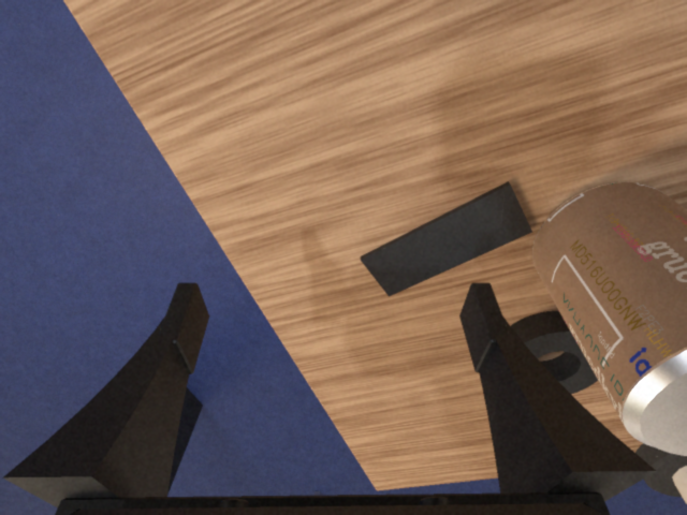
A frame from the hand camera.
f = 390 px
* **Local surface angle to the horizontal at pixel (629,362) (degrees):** 90 degrees
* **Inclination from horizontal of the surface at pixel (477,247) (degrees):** 0 degrees
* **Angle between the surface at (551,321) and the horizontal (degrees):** 90 degrees
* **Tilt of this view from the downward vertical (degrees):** 36 degrees
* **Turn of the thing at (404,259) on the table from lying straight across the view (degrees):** 34 degrees
